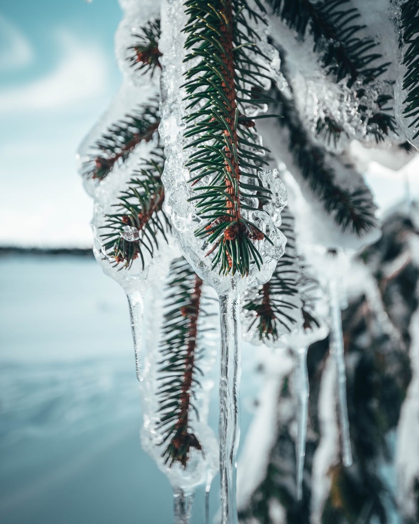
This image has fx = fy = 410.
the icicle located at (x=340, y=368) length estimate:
115 mm
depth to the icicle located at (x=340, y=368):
253 mm
